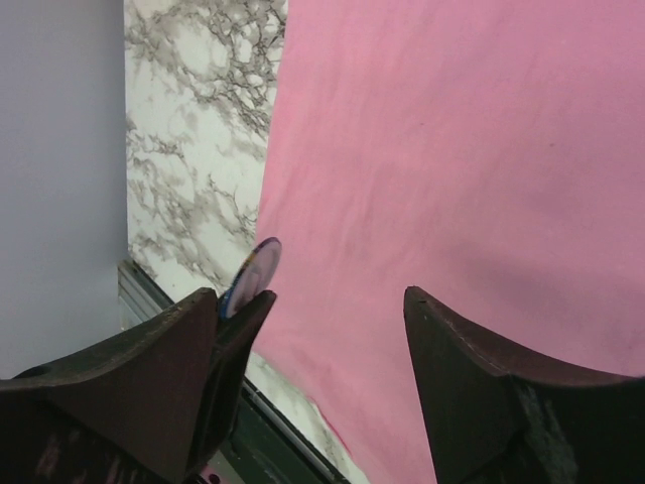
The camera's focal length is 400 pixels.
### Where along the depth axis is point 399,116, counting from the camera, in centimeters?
I'd say 27.3 cm.

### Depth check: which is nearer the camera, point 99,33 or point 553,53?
Looks like point 553,53.

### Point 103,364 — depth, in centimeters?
About 7.8 cm.

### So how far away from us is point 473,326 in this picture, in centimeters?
About 10.2 cm.

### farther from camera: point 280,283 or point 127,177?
It's point 127,177.

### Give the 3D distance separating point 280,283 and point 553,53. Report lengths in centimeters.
Straight line: 29.0 cm.

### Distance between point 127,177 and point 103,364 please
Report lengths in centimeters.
Straight line: 63.8 cm.

